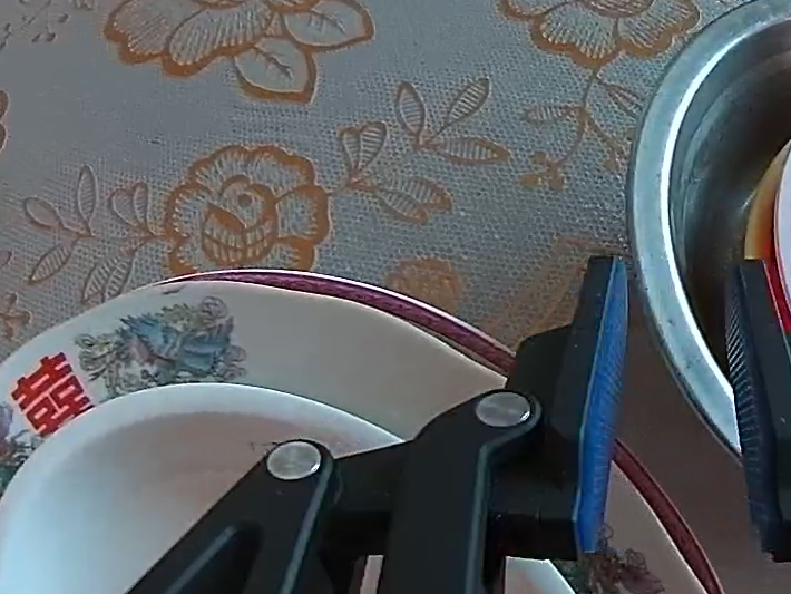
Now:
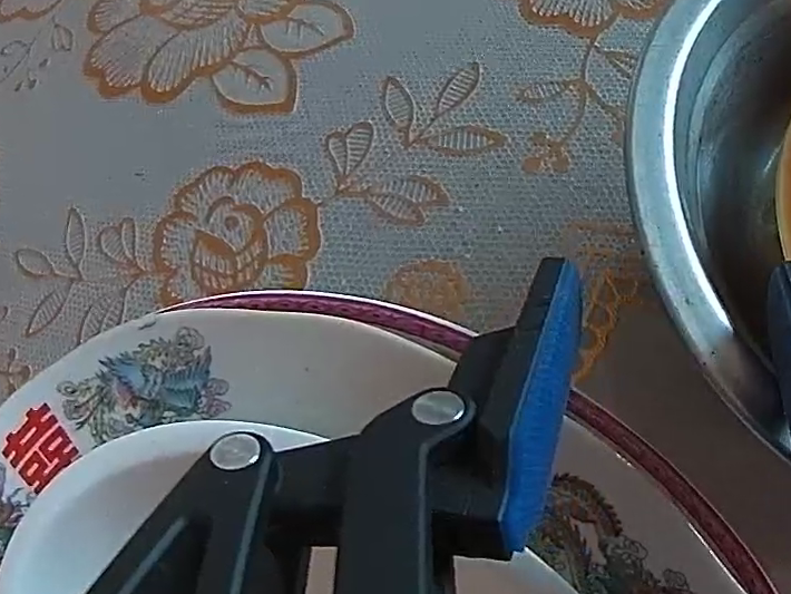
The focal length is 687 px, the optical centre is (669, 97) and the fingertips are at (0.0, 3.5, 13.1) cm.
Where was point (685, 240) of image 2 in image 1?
[672, 268]
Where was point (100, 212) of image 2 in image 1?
[113, 173]
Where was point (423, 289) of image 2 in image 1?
[422, 283]
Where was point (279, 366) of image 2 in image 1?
[298, 341]
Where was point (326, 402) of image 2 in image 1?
[340, 379]
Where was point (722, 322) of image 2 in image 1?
[697, 341]
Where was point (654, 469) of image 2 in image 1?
[621, 461]
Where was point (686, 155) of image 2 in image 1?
[677, 191]
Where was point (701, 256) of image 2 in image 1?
[682, 282]
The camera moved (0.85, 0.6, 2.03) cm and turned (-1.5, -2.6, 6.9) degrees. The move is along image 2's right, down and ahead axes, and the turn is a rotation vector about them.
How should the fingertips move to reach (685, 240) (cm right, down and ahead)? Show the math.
Match in image 1: (672, 268)
Lens distortion: small
With the camera's turn undone = (672, 268) rotated by (1.5, 2.6, -6.9) degrees = (722, 246)
Parallax in x = 722 - 685 = 37 px
Pixels from centre = 722 - 669 = 53 px
Depth = (focal length * move right - pixels from centre * move ahead) / parallax = (687 * 0.85 - 53 * 2.03) / 37 = (583.95 - 107.59) / 37 = 476.36 / 37 = 12.9 cm
Right of the camera = (x - centre x) * depth / focal length = (685 - 669) * 12.9 / 687 = 0.3 cm
Down from the camera = (y - centre y) * depth / focal length = (240 - 97) * 12.9 / 687 = 2.7 cm
Offset = (right, down, depth) - fingertips = (0.3, 2.7, 12.9) - (0.0, 3.5, 13.1) = (0.3, -0.8, -0.2) cm
Between the fingers? yes
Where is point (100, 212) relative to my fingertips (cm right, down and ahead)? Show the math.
Match in image 1: (113, 173)
Lens distortion: too large to triangulate
Depth by eye ≈ 16.1 cm
Right of the camera ≈ -18.2 cm
Down from the camera ≈ 3.7 cm
Offset = (right, down, depth) - fingertips = (-18.2, 3.7, 16.1) - (0.0, 3.5, 13.1) = (-18.2, 0.2, 3.0) cm
Between the fingers? no
